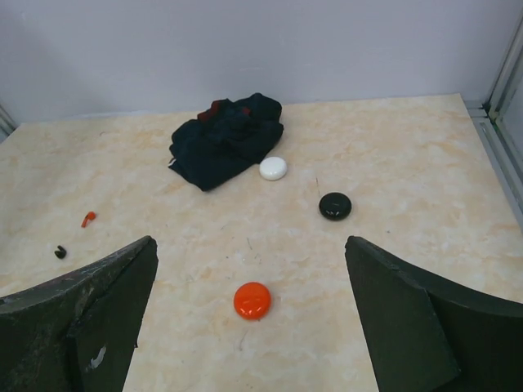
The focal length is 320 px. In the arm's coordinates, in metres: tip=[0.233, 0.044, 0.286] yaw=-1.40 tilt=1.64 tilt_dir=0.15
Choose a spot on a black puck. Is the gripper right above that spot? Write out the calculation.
Black puck: pixel (335, 204)
Going straight down, the gripper lands at: (300, 391)
Gap right in the image ≈ 0.078 m
Gap up in the image ≈ 0.240 m
Image right, in the arm's axes = (cos(yaw), sin(yaw)) = (cos(-1.40), sin(-1.40)) = (0.170, -0.985)
Image up, in the arm's axes = (-sin(yaw), cos(yaw)) = (0.985, 0.170)
Move = gap right × image right + gap up × image up = 0.078 × (0.170, -0.985) + 0.240 × (0.985, 0.170) = (0.250, -0.036) m
Goal = tip + move = (0.233, 0.044) + (0.250, -0.036) = (0.483, 0.008) m
Length of the move = √(0.250² + (-0.036)²) = 0.253 m
Lined up (within 0.02 m)? 0.253 ≥ 0.02, so no
